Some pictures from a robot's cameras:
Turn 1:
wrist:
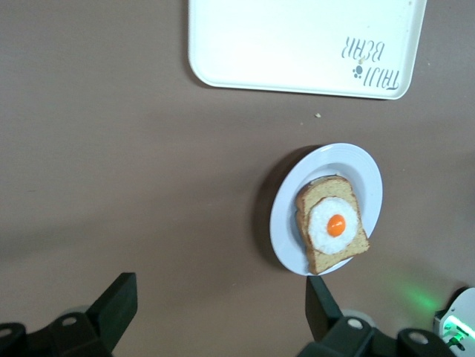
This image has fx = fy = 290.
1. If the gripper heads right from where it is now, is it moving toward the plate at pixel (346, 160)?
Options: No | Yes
Yes
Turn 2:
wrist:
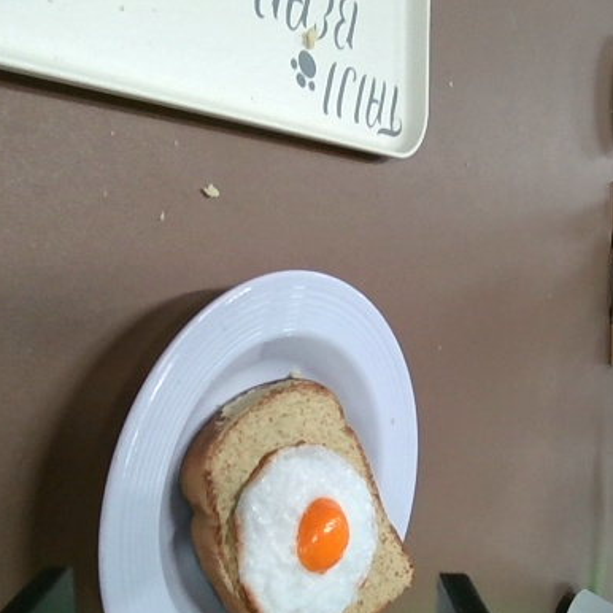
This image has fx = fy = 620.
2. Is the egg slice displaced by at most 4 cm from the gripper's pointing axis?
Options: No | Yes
Yes
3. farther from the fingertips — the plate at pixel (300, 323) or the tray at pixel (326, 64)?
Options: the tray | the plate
the tray
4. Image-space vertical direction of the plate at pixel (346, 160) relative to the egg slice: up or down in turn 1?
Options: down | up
up
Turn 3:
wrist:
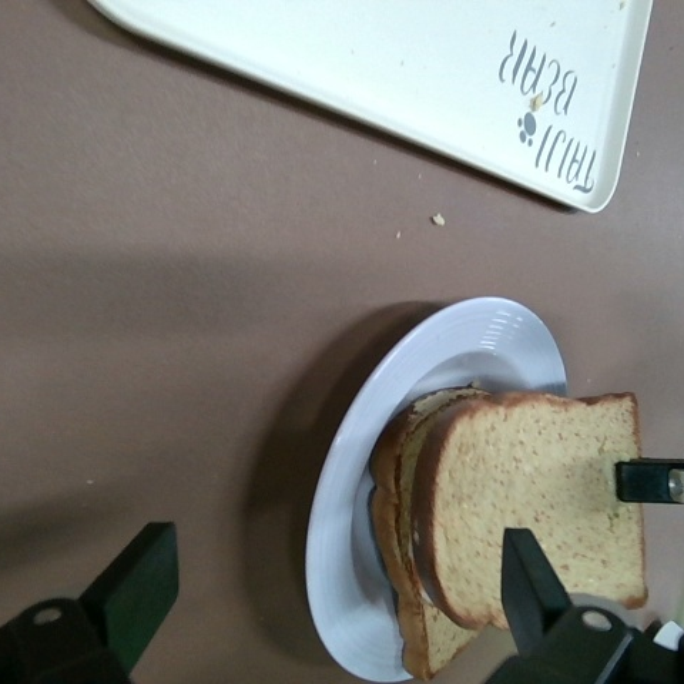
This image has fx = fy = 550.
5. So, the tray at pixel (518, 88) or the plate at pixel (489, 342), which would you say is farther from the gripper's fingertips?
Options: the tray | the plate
the tray
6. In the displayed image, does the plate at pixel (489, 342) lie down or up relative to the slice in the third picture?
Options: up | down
up
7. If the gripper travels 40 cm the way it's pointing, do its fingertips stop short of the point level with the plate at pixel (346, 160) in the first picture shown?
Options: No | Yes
No
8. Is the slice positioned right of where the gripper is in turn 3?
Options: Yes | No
Yes
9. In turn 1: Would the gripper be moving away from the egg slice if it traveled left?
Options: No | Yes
Yes
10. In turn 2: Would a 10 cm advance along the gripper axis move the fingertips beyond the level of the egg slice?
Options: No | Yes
No
